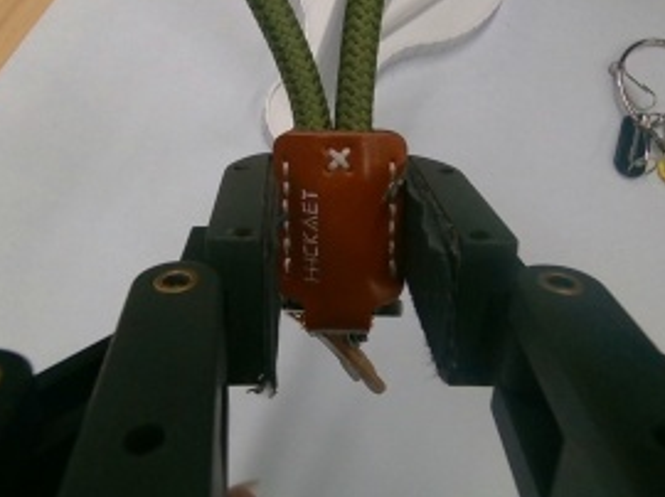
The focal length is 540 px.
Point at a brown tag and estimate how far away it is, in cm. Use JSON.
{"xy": [338, 166], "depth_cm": 9.8}
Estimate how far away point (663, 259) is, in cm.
33.5
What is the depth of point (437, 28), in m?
0.334
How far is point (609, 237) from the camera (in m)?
0.333
